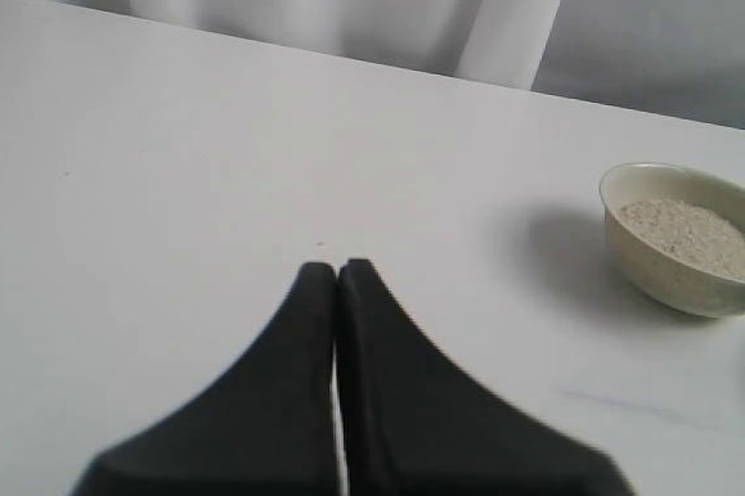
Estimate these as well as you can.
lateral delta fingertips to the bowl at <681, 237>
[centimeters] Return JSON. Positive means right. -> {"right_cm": 22.6}
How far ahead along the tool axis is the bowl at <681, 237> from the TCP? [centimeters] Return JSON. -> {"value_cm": 27.2}
